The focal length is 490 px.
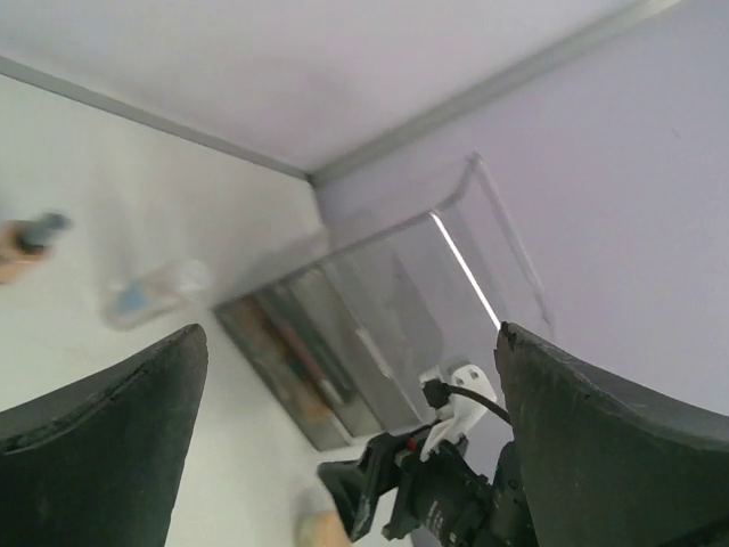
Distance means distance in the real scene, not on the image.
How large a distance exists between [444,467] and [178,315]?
327 millimetres

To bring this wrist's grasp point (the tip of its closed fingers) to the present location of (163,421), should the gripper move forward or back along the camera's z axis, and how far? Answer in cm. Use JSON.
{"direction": "back", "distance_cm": 3.5}

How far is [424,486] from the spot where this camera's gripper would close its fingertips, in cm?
27.6

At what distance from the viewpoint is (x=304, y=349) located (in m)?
0.58

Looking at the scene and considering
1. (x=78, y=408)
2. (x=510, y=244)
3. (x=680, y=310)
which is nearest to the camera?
(x=78, y=408)

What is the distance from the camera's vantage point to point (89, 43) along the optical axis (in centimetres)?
48.8

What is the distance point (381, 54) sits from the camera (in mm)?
663

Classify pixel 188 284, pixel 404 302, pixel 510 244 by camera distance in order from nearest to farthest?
pixel 188 284 → pixel 404 302 → pixel 510 244

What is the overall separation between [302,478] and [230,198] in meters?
0.39

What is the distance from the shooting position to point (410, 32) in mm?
640

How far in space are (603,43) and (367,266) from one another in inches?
21.78

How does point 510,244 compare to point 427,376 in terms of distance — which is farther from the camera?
point 510,244

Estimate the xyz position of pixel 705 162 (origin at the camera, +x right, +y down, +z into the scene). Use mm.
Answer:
(474, -154, 683)

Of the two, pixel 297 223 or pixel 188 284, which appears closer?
pixel 188 284

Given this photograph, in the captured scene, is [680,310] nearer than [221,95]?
No

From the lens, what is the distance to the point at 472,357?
0.54 meters

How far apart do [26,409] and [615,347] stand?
0.77 metres

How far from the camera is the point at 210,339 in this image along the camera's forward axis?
562 mm

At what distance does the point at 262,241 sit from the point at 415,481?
439 mm

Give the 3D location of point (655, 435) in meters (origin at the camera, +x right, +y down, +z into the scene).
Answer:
(0.042, 0.023, 0.071)

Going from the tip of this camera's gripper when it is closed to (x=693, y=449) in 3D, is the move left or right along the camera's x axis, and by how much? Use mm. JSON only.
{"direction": "right", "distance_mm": 46}

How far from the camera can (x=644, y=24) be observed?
2.384 ft

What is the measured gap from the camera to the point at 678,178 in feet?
2.29

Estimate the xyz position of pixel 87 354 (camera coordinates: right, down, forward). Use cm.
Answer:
(-24.8, 7.3, 43.1)

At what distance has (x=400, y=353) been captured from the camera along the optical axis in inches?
21.83

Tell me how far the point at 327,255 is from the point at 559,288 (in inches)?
16.57

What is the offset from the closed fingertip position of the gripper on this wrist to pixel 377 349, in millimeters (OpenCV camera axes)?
(19, 68, 409)
